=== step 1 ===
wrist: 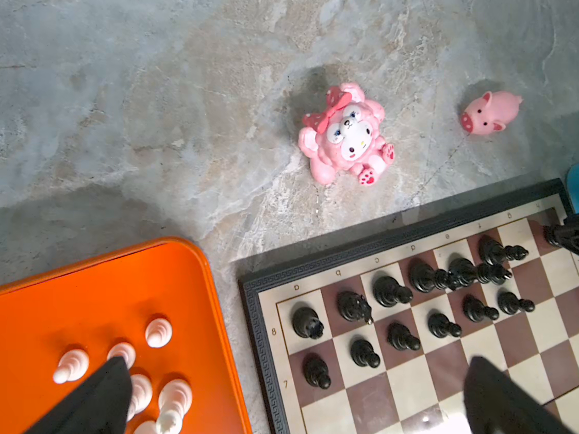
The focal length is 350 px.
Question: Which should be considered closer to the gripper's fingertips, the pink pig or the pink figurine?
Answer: The pink figurine

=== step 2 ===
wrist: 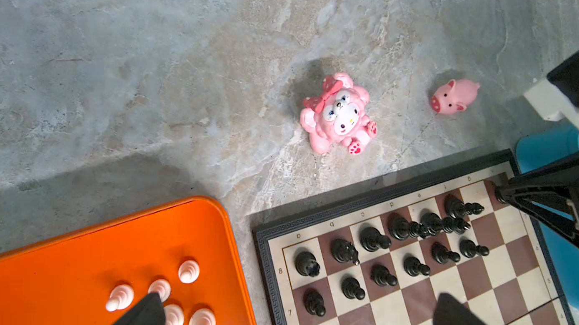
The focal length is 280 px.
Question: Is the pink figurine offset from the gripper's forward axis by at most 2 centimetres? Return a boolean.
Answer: False

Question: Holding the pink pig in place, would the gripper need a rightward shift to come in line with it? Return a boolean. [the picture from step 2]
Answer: True

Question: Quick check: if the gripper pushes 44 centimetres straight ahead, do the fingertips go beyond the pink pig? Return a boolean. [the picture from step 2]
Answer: True

